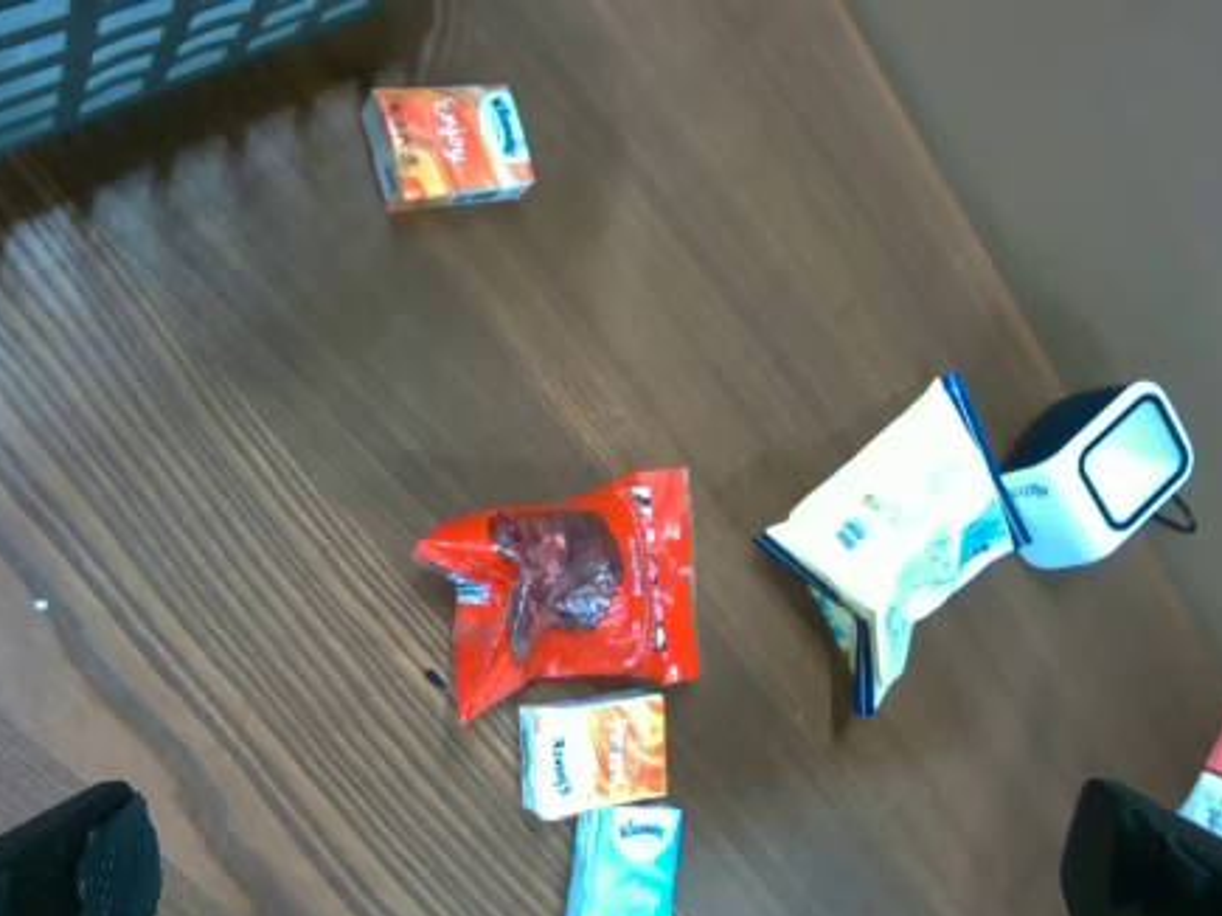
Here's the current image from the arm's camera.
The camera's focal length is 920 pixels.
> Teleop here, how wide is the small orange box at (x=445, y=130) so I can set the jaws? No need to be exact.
7 cm.
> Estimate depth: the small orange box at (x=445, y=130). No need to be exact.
44 cm.
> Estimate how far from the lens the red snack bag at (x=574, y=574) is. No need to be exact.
43 cm.
